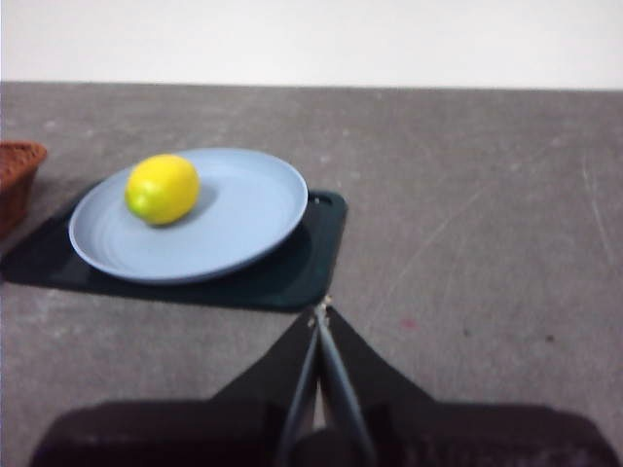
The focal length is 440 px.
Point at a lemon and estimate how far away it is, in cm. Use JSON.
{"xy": [163, 185], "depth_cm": 36.8}
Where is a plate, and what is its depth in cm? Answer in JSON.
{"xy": [251, 201], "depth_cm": 41.9}
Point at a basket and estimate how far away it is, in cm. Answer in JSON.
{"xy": [20, 156], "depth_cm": 40.7}
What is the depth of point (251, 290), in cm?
32.7
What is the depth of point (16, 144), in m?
0.418
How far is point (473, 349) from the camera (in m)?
0.283
